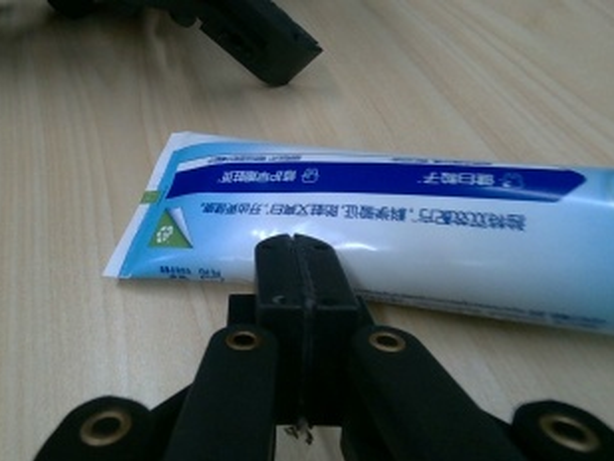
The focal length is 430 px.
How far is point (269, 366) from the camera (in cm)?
6.3
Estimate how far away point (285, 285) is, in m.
0.080
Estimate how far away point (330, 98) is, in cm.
16.8
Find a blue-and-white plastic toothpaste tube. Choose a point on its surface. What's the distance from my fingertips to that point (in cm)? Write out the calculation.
Where the fingertips would meet: pixel (281, 263), depth ~ 11.2 cm
Blue-and-white plastic toothpaste tube: pixel (521, 243), depth ~ 10.0 cm
Forward = object depth - fingertip depth = 10.0 - 11.2 = -1.2 cm
Right of the fingertips ~ 5.5 cm
Down from the fingertips ~ -0.5 cm
Total distance = sqrt(forward**2 + right**2 + down**2) = sqrt((-1.2)**2 + 5.5**2 + (-0.5)**2) = 5.7 cm
